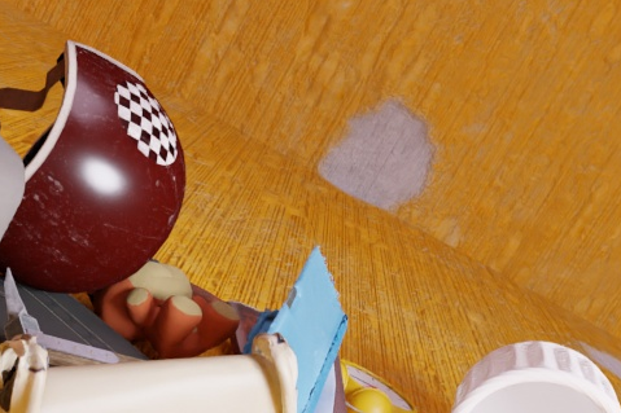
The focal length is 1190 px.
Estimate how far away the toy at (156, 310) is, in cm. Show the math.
Edge pixels: (93, 297), (238, 321)
Physical size ≈ 14.8 cm
Apparent size = sqrt((238 - 93)^2 + (321 - 297)^2) = 147 px
Distance = focal length * physical size / apparent size = 1190 * 14.8 / 147 = 119.8 cm
